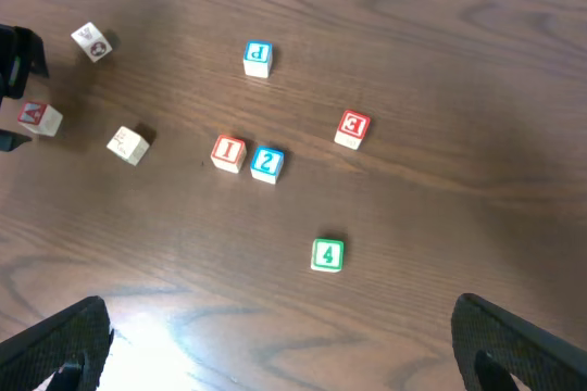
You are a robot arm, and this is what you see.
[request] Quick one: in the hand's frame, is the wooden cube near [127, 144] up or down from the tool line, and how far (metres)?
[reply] 0.045 metres down
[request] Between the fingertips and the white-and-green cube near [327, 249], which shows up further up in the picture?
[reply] the white-and-green cube near [327, 249]
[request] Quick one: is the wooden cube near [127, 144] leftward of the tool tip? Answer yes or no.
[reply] yes
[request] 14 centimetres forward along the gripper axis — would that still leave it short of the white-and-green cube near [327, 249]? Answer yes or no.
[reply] yes
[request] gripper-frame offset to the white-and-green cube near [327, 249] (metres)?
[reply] 0.053 metres to the right, then 0.133 metres down, then 0.237 metres forward
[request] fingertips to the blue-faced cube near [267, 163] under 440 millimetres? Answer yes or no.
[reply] yes
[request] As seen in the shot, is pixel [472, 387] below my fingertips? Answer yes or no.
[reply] yes
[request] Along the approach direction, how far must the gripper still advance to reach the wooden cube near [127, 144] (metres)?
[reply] 0.316 metres
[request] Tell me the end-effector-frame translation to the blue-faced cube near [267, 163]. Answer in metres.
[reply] 0.010 metres to the left, then 0.061 metres down, then 0.299 metres forward
